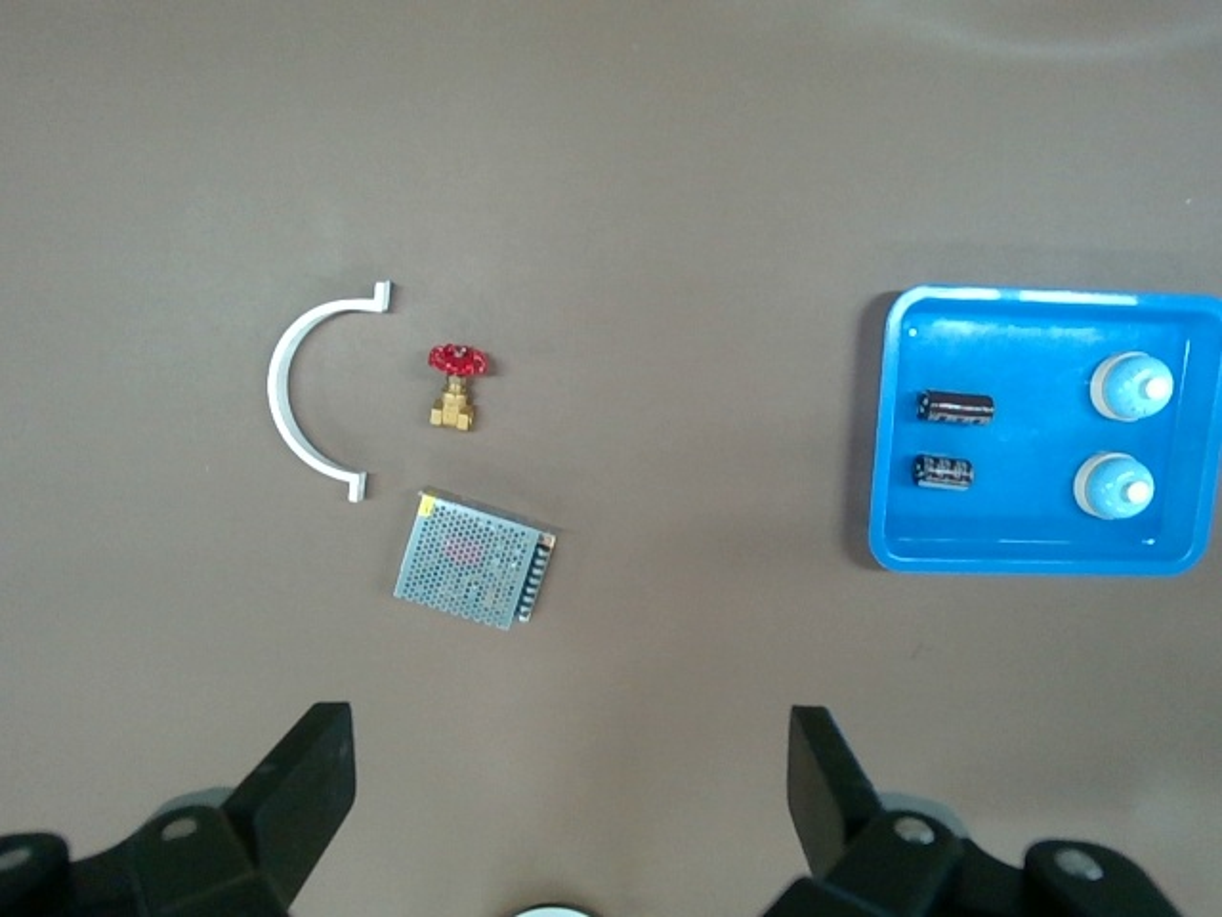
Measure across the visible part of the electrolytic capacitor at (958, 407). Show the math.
True size ≈ 6.7 cm
Opposite edges: (919, 404), (993, 410)
Size in the image = √((993 - 919)² + (410 - 404)²) = 74 px
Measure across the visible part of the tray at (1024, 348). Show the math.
True size ≈ 26.0 cm
Opposite edges: (1042, 571), (1050, 291)
Size in the image = √((1050 - 1042)² + (571 - 291)²) = 280 px
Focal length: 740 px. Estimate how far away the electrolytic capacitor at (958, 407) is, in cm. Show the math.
Distance = focal length × true size / size in the image = 740 × 6.7 / 74 = 67.0 cm
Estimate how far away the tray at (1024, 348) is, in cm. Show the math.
Distance = focal length × true size / size in the image = 740 × 26.0 / 280 = 68.7 cm
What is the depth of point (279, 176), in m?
0.650
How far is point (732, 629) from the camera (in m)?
0.726
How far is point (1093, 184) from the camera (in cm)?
67.8
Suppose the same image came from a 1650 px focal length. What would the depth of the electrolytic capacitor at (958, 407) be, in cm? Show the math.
Distance = focal length × true size / size in the image = 1650 × 6.7 / 74 = 149.4 cm
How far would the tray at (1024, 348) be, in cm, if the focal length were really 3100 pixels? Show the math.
Distance = focal length × true size / size in the image = 3100 × 26.0 / 280 = 287.9 cm
